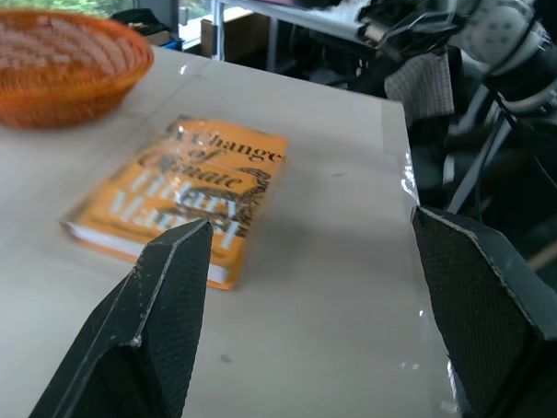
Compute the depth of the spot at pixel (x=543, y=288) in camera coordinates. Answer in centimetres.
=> roughly 6.2 centimetres
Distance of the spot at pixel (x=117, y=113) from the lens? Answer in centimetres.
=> roughly 47.2 centimetres
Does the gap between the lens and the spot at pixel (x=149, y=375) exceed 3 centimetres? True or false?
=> true
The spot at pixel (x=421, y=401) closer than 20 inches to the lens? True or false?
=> true
